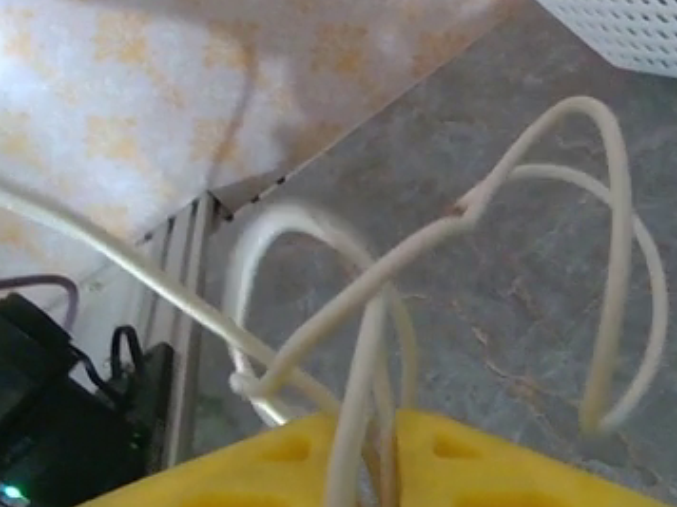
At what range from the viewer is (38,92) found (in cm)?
65.0

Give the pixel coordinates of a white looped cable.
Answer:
(617,268)

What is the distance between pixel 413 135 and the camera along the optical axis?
52.0 centimetres

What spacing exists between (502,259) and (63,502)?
26.9cm

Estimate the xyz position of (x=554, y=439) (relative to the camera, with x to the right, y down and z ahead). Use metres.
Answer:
(0.081, 0.069, 0.283)

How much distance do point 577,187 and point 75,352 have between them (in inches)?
11.10

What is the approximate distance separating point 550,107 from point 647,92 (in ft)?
0.202

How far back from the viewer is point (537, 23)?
515 mm

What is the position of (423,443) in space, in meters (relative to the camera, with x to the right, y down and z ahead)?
(0.009, 0.020, 0.082)

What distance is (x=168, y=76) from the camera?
652mm

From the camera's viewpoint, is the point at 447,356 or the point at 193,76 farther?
the point at 193,76

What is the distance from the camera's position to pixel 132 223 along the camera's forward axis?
0.728m

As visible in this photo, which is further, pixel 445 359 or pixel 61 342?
pixel 61 342

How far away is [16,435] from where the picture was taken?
395mm

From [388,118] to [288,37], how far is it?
14.3cm

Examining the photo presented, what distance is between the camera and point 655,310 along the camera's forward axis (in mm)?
284

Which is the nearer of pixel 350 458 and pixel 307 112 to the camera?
pixel 350 458

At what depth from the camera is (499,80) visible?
1.626ft
